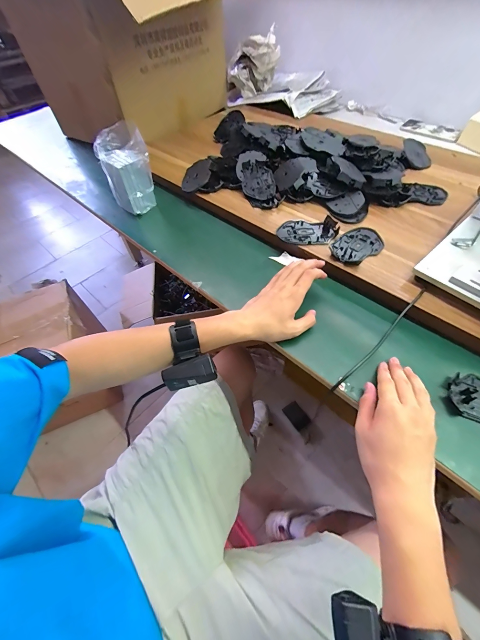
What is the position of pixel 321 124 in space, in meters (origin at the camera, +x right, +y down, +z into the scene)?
(0.281, -0.671, 0.927)

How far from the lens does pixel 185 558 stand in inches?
14.91

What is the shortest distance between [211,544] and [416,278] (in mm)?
525

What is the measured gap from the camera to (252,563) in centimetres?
41.0

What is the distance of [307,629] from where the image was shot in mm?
333

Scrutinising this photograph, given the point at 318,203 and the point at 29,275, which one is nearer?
the point at 318,203

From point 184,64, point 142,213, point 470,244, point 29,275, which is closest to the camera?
point 470,244

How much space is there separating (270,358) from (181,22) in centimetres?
113.3

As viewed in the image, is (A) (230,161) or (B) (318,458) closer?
(A) (230,161)

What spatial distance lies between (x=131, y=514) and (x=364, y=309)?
487mm

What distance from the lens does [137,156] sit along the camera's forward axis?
1.822 ft

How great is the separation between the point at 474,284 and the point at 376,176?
0.324 meters

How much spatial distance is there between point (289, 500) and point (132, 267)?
1348mm

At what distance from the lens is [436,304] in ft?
1.372

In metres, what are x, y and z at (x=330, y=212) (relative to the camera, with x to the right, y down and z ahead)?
(0.189, -0.223, 0.560)

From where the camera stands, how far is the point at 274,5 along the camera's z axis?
103.4 cm

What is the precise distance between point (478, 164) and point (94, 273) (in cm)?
168.8

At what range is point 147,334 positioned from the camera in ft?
1.231

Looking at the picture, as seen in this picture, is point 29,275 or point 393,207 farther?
point 29,275

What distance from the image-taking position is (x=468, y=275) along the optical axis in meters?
0.402

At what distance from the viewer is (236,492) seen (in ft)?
1.618

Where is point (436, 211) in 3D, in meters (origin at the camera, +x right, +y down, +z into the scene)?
(0.412, -0.228, 0.566)

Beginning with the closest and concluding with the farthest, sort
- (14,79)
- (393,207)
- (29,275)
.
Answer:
(393,207)
(29,275)
(14,79)
